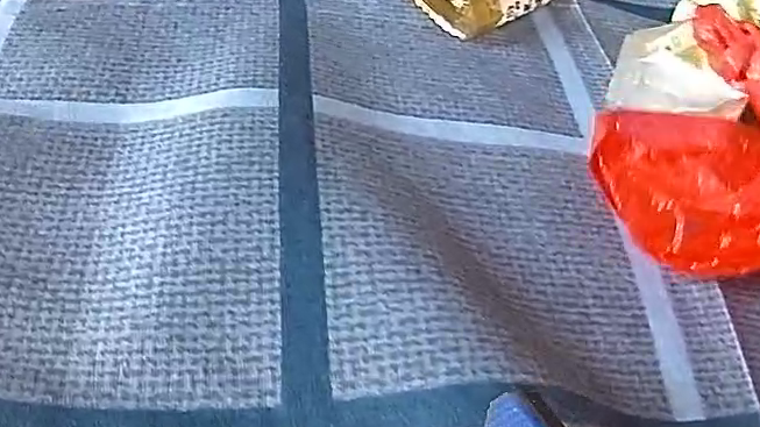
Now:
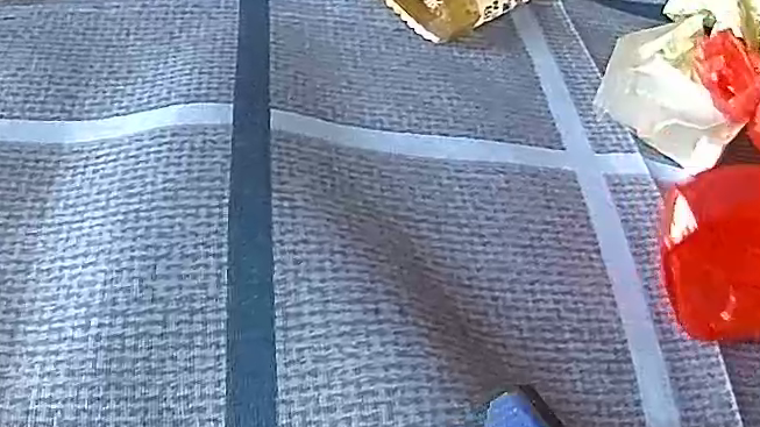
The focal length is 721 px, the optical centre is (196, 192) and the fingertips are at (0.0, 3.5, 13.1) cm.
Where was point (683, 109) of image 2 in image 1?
[687, 96]
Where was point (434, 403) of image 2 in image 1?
[472, 351]
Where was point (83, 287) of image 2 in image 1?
[144, 250]
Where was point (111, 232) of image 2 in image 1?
[169, 201]
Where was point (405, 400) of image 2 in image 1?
[446, 349]
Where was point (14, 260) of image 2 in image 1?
[77, 226]
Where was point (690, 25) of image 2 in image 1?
[693, 21]
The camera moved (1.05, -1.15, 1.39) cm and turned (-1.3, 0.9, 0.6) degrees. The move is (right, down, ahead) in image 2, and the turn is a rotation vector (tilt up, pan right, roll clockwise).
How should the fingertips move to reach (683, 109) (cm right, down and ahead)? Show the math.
In image 1: (687, 96)
Lens distortion: too large to triangulate
Depth ≈ 18.2 cm
Right of the camera ≈ 14.8 cm
Down from the camera ≈ -2.5 cm
From the fingertips = (right, down, depth) - fingertips = (14.8, -2.5, 18.2) - (0.0, 3.5, 13.1) = (14.8, -6.0, 5.1) cm
If I closed now, would that point be between the fingertips? no
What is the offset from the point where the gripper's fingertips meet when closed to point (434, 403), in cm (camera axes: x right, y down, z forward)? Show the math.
In image 1: (472, 351)
Lens distortion: noticeable, but triangulation still works here
With the camera's turn undone = (472, 351) rotated by (1.3, -0.9, -0.6) degrees = (459, 330)
Disparity in y = 330 - 403 = -73 px
Pixels from centre = 330 - 192 = 138 px
Depth = (focal length * move down - pixels from centre * move ahead) / disparity = (721 * (-1.15) - 138 * 1.39) / (-73) = (-829.15 - 191.82) / (-73) = -1020.97 / (-73) = 14.0 cm
Right of the camera ≈ 5.0 cm
Down from the camera ≈ 4.4 cm
From the fingertips = (right, down, depth) - fingertips = (5.0, 4.4, 14.0) - (0.0, 3.5, 13.1) = (5.0, 0.9, 0.9) cm
If I closed now, would that point be between the fingertips? no
